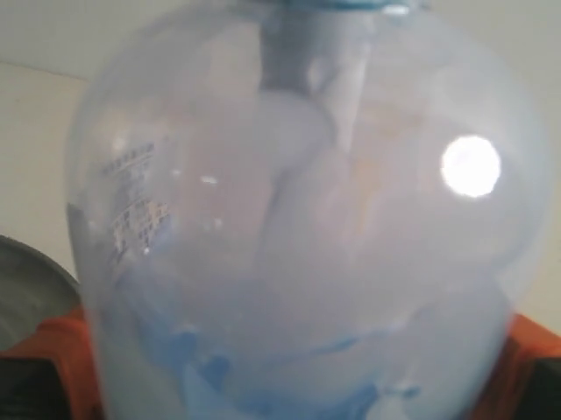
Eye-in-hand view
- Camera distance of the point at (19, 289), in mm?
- 250 mm.
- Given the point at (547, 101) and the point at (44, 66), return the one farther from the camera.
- The more distant is the point at (44, 66).
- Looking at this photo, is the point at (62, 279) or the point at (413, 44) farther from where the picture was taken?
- The point at (413, 44), it's more distant.
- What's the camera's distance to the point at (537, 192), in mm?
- Approximately 396 mm.
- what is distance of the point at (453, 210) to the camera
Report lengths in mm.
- The point at (453, 210) sits about 346 mm away.
